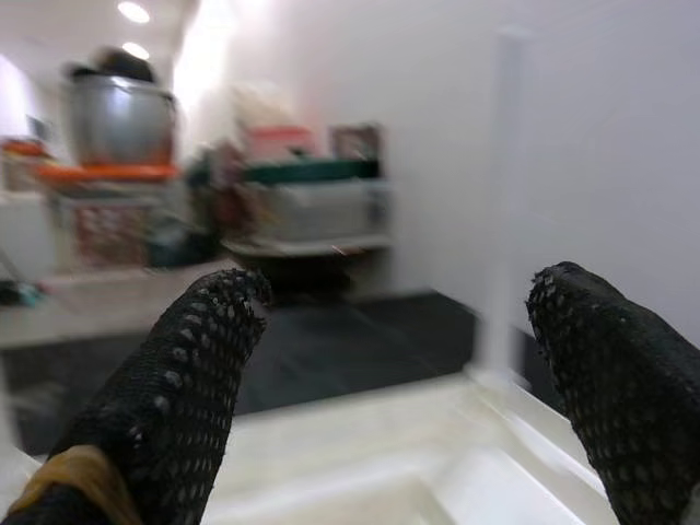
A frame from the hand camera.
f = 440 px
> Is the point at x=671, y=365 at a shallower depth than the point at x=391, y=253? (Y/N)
Y
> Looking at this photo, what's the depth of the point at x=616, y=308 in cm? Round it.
7
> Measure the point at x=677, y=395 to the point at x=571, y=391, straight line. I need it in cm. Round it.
2
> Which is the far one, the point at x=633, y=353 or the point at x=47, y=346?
point at x=47, y=346
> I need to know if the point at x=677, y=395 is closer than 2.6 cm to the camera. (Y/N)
N
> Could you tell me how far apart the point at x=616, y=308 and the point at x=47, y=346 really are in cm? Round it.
88
